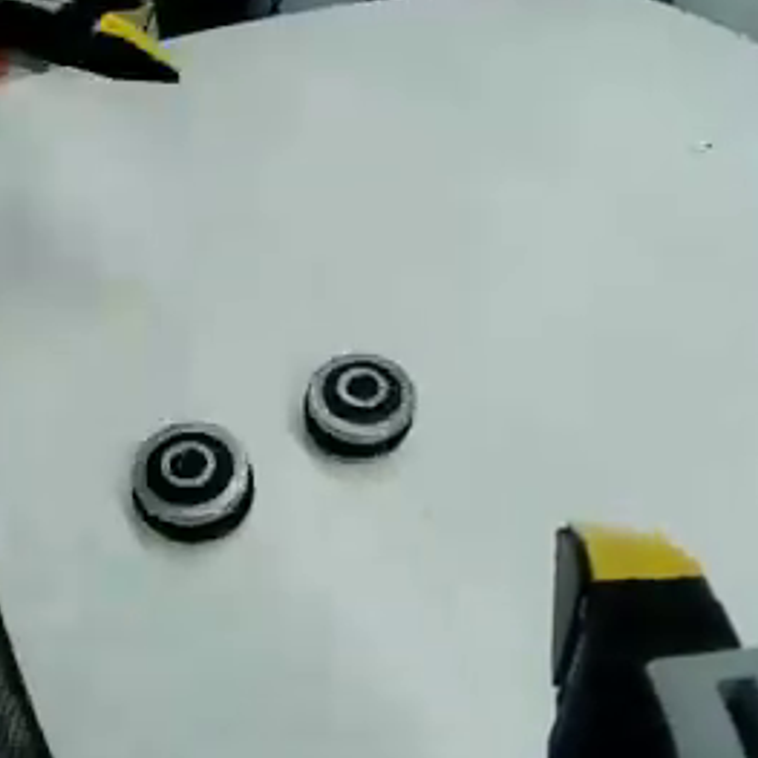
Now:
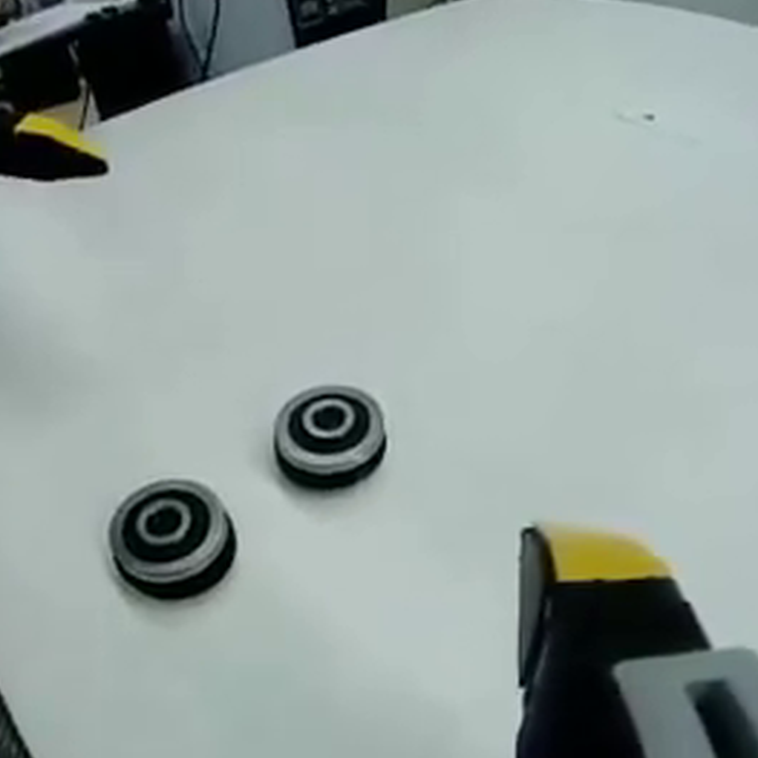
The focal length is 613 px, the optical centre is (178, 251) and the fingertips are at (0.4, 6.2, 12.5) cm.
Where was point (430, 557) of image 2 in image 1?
[449, 545]
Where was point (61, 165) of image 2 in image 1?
[133, 68]
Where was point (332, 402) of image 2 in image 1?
[367, 371]
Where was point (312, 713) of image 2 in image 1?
[312, 690]
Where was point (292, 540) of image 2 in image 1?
[312, 503]
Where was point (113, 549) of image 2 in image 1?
[134, 484]
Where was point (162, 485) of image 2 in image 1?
[190, 427]
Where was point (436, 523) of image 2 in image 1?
[455, 508]
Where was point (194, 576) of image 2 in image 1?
[212, 522]
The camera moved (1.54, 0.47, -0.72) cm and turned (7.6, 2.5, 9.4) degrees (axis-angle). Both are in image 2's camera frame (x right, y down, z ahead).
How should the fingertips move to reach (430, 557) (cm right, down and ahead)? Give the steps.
Match in image 1: (449, 545)
Lens distortion: too large to triangulate
Estimated depth ≈ 17.6 cm
Right of the camera ≈ 8.5 cm
Down from the camera ≈ 10.4 cm
Offset = (right, down, depth) − fingertips = (8.5, 10.4, 17.6) − (0.4, 6.2, 12.5) = (8.1, 4.2, 5.1) cm
Between the fingers? no
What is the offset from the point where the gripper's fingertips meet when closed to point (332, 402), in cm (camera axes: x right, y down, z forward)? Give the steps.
Match in image 1: (367, 371)
Lens distortion: too large to triangulate
Estimated depth ≈ 22.6 cm
Right of the camera ≈ 5.9 cm
Down from the camera ≈ 5.8 cm
Offset = (right, down, depth) − fingertips = (5.9, 5.8, 22.6) − (0.4, 6.2, 12.5) = (5.5, -0.4, 10.1) cm
Between the fingers? no
